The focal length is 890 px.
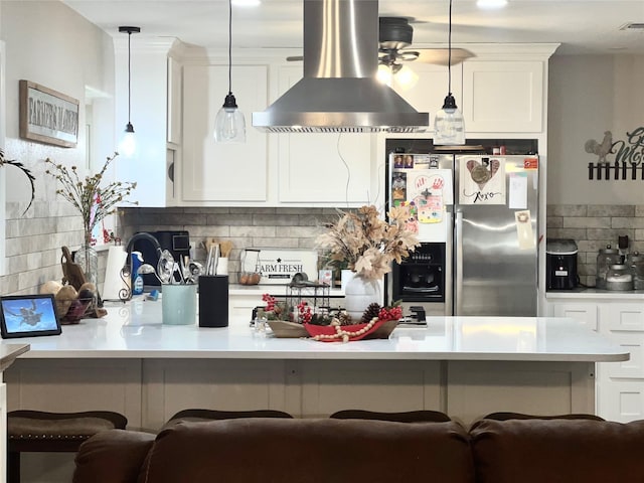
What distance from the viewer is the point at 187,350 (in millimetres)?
3168

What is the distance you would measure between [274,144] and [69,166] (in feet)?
4.60

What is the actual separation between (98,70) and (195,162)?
0.83 metres

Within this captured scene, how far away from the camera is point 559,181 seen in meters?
6.05

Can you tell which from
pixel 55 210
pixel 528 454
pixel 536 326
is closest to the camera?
pixel 528 454

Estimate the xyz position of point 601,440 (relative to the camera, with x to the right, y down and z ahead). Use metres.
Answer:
(0.65, 0.46, 2.07)

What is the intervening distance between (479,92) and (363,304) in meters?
2.52

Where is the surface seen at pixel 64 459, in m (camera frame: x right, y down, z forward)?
(-1.06, 0.90, 3.68)

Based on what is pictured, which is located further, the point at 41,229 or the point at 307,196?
the point at 307,196

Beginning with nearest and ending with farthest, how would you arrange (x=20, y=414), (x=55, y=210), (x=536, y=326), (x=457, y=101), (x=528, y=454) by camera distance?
(x=528, y=454) → (x=20, y=414) → (x=536, y=326) → (x=55, y=210) → (x=457, y=101)

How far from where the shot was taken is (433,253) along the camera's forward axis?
5.52 metres

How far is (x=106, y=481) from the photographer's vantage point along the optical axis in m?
2.04

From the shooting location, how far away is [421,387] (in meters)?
3.36

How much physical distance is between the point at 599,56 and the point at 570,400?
335cm

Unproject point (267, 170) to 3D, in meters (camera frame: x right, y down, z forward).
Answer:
(-0.36, -0.46, 5.79)

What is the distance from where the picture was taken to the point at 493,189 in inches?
214

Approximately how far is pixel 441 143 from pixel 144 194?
2.17 metres

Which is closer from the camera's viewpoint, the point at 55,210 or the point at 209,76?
the point at 55,210

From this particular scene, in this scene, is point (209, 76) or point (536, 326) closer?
point (536, 326)

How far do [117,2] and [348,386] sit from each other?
2451 mm

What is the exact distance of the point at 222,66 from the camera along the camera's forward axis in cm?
577

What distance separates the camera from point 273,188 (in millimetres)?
5785

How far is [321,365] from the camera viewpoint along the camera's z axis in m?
3.35
